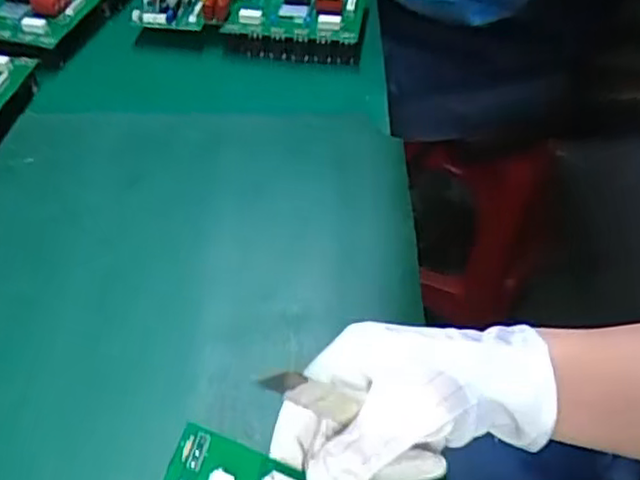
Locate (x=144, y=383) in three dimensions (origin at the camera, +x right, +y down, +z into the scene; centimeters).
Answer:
(-10.8, 8.8, 40.5)

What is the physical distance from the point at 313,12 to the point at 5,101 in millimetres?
303

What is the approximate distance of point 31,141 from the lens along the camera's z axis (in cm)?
55.7

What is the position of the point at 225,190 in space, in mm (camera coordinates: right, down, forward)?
(-74, -38, 516)

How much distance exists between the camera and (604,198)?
64.17 inches

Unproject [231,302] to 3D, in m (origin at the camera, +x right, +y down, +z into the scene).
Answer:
(-0.060, 0.042, 0.451)

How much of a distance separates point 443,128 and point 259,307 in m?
0.574

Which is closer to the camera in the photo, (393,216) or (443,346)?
(443,346)

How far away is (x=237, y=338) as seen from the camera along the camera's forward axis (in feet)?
1.423

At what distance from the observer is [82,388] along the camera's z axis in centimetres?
40.1

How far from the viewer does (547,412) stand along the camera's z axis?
12.88 inches

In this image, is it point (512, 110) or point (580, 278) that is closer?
point (512, 110)

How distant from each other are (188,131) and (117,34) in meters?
0.178

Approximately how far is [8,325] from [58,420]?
7.5 cm

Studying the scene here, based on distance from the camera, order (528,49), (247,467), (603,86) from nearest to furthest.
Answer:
(247,467) → (528,49) → (603,86)

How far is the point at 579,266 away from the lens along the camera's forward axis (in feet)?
5.469

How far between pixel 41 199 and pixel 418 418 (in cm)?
33.9

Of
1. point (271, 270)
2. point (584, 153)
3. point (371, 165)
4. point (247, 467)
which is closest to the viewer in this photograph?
point (247, 467)

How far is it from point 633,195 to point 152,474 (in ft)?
5.111

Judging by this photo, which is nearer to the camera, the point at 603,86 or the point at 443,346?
the point at 443,346

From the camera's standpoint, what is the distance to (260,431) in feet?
1.256

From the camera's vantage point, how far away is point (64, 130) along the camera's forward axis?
1.836 ft

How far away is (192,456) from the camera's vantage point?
289 mm
